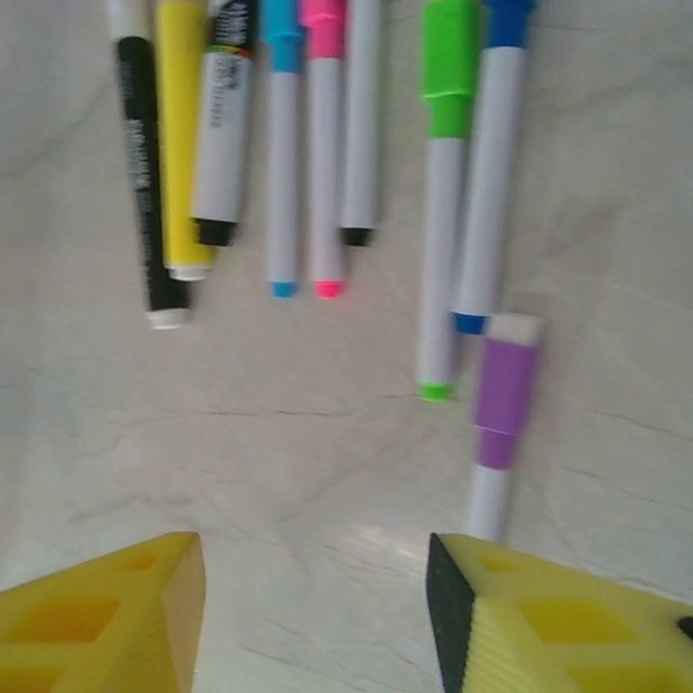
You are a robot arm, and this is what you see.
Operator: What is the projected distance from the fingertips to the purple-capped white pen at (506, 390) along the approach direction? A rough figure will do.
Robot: 6 centimeters
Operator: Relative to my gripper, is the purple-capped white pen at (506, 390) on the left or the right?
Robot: right
